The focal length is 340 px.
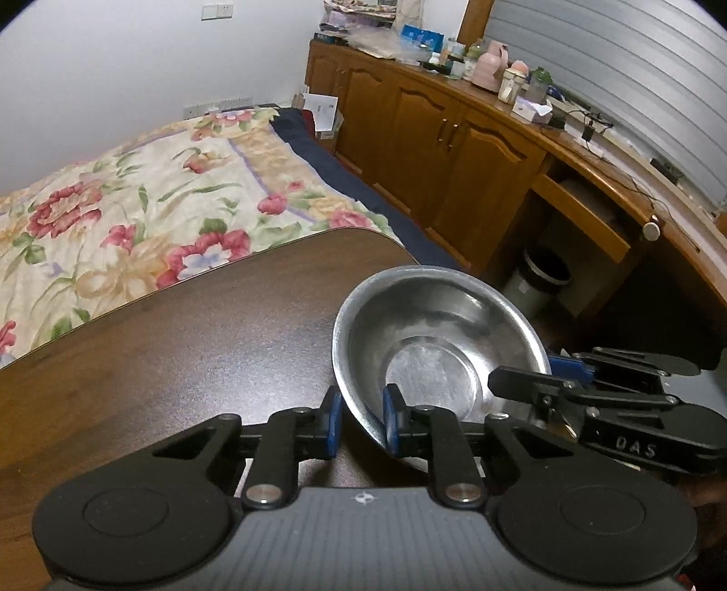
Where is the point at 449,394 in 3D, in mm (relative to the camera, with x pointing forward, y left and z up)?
(202, -52, -48)

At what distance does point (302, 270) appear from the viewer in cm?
24.9

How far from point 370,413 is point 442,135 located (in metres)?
1.30

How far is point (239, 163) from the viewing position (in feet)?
2.73

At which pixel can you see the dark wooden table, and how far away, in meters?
(205, 355), 0.191 meters

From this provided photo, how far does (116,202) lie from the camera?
64.9 cm

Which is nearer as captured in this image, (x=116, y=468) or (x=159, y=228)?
(x=116, y=468)

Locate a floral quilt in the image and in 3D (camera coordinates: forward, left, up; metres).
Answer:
(136, 196), at (0.678, 0.580, 0.306)

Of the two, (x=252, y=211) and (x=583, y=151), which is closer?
(x=252, y=211)

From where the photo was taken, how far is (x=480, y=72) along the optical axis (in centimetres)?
110.9

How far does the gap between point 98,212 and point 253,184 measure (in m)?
0.42

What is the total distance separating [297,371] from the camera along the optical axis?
0.653 feet

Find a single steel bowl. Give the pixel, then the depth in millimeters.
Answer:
(436, 346), 218 millimeters

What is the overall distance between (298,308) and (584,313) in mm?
602

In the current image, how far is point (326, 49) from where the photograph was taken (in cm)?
144.7

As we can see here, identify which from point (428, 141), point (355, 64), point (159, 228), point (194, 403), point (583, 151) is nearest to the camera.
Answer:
point (194, 403)

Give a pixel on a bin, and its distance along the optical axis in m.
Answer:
(541,282), 1.257 m

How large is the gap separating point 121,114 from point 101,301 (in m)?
1.46

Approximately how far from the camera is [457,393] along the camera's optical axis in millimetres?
203

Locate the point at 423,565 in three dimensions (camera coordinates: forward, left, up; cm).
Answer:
(4.2, -0.9, -3.9)

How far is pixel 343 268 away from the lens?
0.26 meters
